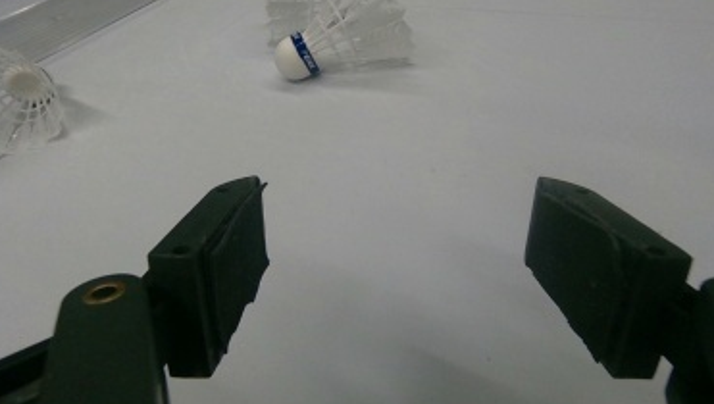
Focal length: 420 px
How far do you reckon the bin at [91, 0] is from the blue-banded shuttlecock at [341, 41]?
Answer: 36.2 cm
What's the as-the-crow-flies distance from the spot at pixel [616, 385] to the spot at pixel [580, 31]?
Answer: 22.3 cm
what is distance between the spot at pixel [166, 339] and the spot at pixel [347, 335]
Answer: 7.4 cm
Nearer to camera: the spot at pixel [591, 243], or the blue-banded shuttlecock at [341, 41]?
Answer: the spot at pixel [591, 243]
